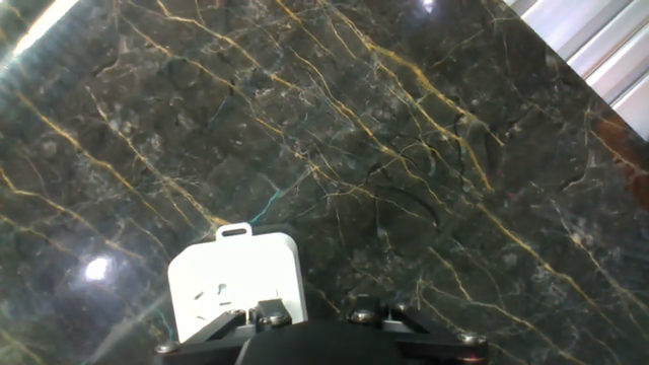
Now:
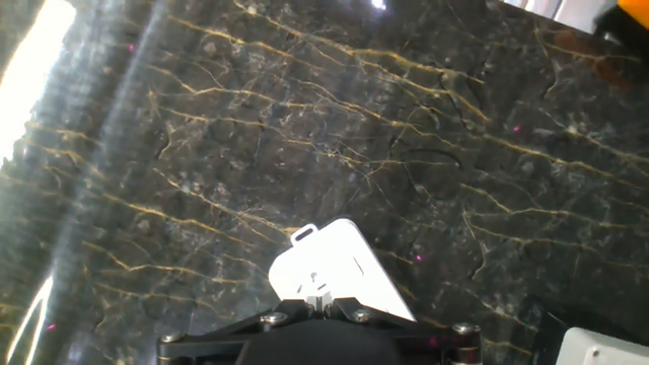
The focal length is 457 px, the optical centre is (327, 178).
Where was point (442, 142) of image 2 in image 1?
[429, 192]
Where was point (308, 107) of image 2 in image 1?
[294, 90]
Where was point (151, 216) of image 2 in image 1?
[62, 140]
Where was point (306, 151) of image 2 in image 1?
[272, 139]
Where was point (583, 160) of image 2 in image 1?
[573, 276]
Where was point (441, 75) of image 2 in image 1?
[460, 117]
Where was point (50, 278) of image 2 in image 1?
out of view
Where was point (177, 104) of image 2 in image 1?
[143, 22]
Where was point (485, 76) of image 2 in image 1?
[508, 139]
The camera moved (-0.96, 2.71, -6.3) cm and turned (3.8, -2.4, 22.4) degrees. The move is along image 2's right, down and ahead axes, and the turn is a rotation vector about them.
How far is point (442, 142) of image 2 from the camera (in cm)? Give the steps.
In image 1: (429, 192)
Lens distortion: small
With the camera's turn undone = (429, 192) rotated by (-3.8, 2.4, -22.4) degrees = (452, 178)
Parallax in y = 178 - 142 = 36 px
Pixels from centre = 178 - 178 = 0 px
Depth = (focal length × move down - pixels from centre × move ahead) / parallax = (457 × 2.71 - 0 × (-6.3)) / 36 = (1238.47 - 0) / 36 = 1238.47 / 36 = 34.4 cm
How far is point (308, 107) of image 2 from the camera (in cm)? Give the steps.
In image 1: (294, 90)
Lens distortion: small
With the camera's turn undone = (294, 90) rotated by (-3.8, 2.4, -22.4) degrees = (288, 136)
Parallax in y = 136 - 107 = 29 px
Pixels from centre = 136 - 178 = -42 px
Depth = (focal length × move down - pixels from centre × move ahead) / parallax = (457 × 2.71 - (-42) × (-6.3)) / 29 = (1238.47 - 264.6) / 29 = 973.87 / 29 = 33.6 cm
